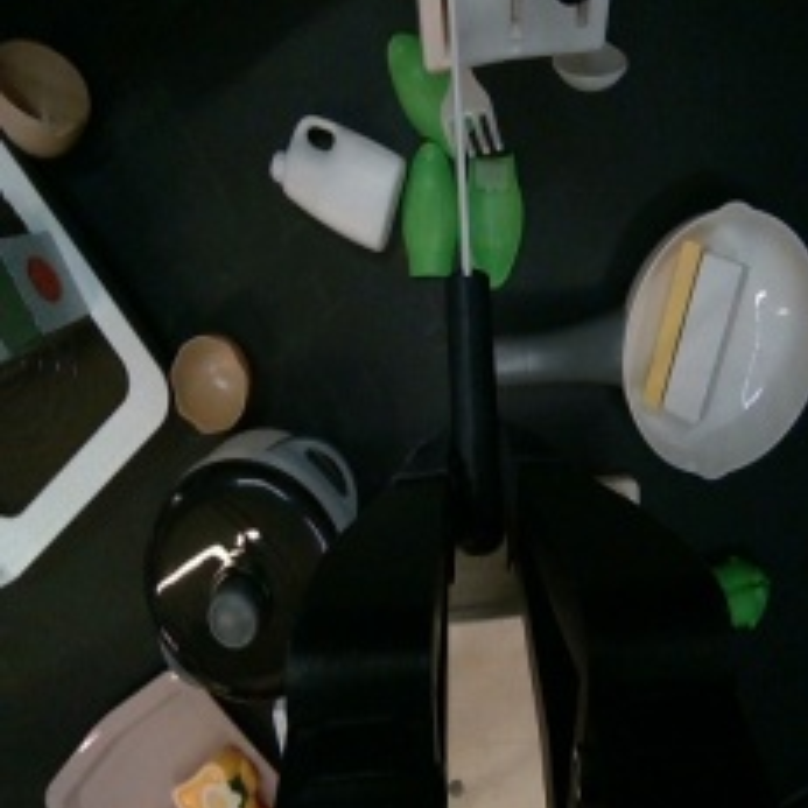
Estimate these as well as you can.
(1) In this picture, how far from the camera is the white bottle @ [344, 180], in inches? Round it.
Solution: 11in.
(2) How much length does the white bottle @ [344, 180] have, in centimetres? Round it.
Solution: 6cm.
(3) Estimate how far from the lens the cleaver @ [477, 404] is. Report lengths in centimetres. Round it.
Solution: 12cm.
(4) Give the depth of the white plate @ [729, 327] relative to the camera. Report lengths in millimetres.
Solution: 307mm.
